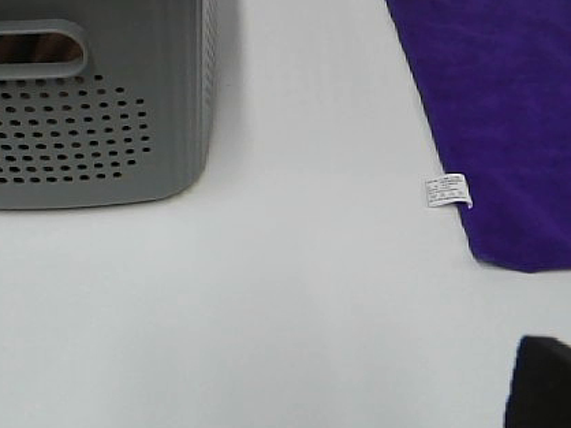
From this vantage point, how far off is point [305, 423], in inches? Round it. about 14 inches
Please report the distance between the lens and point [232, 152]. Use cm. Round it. about 49 centimeters
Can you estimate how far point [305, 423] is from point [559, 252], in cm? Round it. about 21 centimeters
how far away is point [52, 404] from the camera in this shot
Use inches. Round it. about 14 inches
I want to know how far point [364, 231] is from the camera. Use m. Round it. about 0.45 meters
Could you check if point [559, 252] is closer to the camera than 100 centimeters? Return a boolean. true
